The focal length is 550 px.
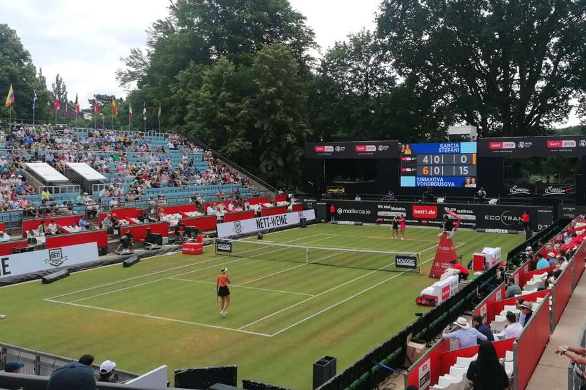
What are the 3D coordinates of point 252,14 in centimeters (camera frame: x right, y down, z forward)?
(-479, -2162, 6631)

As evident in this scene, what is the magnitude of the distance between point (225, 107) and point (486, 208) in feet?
97.7

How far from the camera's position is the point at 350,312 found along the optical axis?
777 inches

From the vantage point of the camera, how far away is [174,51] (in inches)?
2724

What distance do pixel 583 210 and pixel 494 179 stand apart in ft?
24.1

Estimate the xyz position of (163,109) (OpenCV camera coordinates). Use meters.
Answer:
(-16.42, -10.82, 70.06)

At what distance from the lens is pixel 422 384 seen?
441 inches

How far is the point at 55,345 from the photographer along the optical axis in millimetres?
16531

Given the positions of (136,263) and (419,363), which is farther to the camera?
(136,263)

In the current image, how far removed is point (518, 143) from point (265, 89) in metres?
25.8

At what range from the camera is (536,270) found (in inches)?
795

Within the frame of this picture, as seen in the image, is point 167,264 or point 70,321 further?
point 167,264

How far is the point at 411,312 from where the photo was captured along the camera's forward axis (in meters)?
19.7

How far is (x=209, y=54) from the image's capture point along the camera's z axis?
69875 mm

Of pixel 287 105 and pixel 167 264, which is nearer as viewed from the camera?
pixel 167 264

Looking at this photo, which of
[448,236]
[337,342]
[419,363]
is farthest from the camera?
[448,236]

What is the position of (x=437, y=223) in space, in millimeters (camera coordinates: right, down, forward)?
(11684, 2295, 44906)

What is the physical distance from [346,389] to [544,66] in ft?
198

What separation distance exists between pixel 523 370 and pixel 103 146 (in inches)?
1645

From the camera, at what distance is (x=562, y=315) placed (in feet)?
58.5

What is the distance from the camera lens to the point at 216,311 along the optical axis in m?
20.3

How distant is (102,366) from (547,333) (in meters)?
11.4

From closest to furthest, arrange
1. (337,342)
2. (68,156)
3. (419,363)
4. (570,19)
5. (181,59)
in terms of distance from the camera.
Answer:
(419,363) < (337,342) < (68,156) < (570,19) < (181,59)
